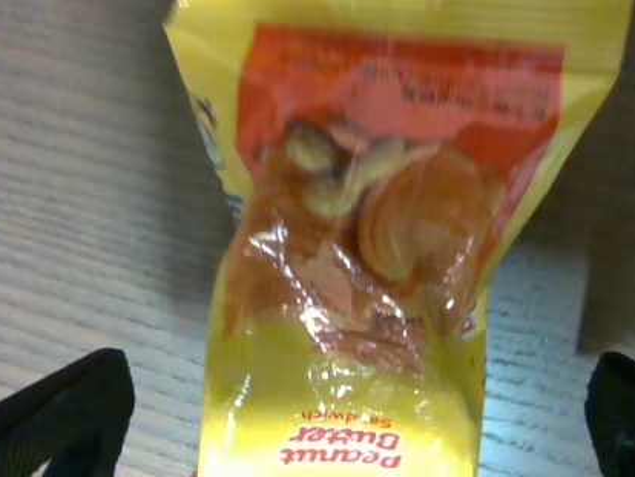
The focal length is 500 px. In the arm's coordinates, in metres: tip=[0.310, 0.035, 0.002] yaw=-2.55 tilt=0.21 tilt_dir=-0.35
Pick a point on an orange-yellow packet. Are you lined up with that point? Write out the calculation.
Orange-yellow packet: pixel (401, 83)
Going straight down, the gripper lands at: (350, 377)
Gap right in the image ≈ 0.009 m
Gap up in the image ≈ 0.056 m
Image right, in the arm's axes = (cos(yaw), sin(yaw)) = (cos(-2.55), sin(-2.55)) = (-0.830, -0.558)
Image up, in the arm's axes = (-sin(yaw), cos(yaw)) = (0.558, -0.830)
Move = gap right · image right + gap up · image up = 0.009 · (-0.830, -0.558) + 0.056 · (0.558, -0.830) = (0.024, -0.052) m
New position = tip + move = (0.310, 0.035) + (0.024, -0.052) = (0.334, -0.017) m
Length of the move = √(0.024² + (-0.052)²) = 0.057 m
Lined up (within 0.02 m)? 0.057 ≥ 0.02, so no
